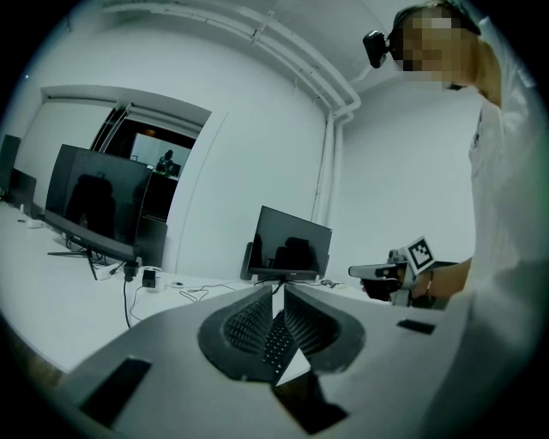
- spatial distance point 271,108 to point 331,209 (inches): 44.7
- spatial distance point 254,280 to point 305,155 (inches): 46.1
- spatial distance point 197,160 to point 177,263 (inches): 24.4
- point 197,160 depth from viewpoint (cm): 66.5
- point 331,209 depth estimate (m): 1.272
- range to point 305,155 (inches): 45.9
